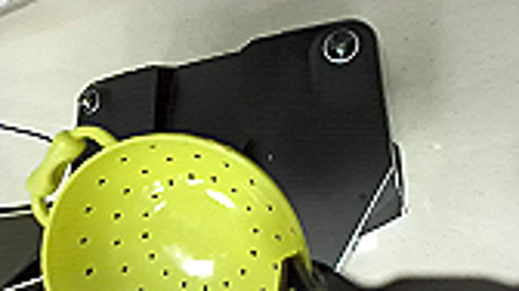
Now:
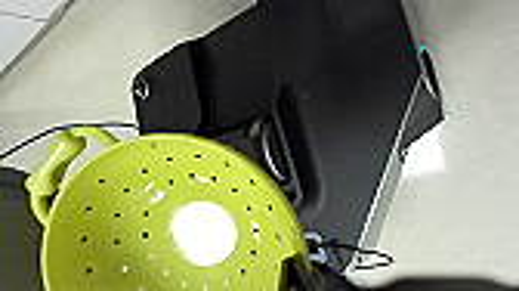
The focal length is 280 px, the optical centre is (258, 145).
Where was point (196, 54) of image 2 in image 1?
[164, 81]
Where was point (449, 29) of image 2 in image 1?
[411, 127]
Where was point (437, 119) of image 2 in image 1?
[396, 213]
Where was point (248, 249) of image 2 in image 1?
moved
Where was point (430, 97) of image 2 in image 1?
[397, 192]
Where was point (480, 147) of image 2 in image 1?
[423, 246]
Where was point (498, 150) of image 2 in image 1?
[439, 254]
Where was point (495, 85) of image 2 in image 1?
[444, 189]
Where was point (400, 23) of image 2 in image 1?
[377, 111]
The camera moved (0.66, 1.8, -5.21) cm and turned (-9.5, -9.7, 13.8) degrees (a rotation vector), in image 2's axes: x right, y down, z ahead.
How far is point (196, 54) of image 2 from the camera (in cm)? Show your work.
Same point in image 1: (164, 81)
Lens distortion: small
Without the rotation = (164, 81) rotated by (9.5, 9.7, -13.8) degrees = (193, 54)
Shift in x = 193 − 196 = -3 px, too small to triangulate
Depth ≈ 65.2 cm
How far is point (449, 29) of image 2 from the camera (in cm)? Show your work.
Same point in image 1: (411, 127)
Lens distortion: small
Without the rotation = (411, 127) rotated by (9.5, 9.7, -13.8) degrees = (470, 26)
Shift in x = 470 − 449 = 21 px
Pixels from centre = 470 − 258 = 212 px
Depth = (focal length × move right − pixels from centre × move ahead) / shift = (280 × 0.66 − 212 × (-5.21)) / 21 = (184.8 − (-1104.52)) / 21 = 1289.32 / 21 = 61.4 cm
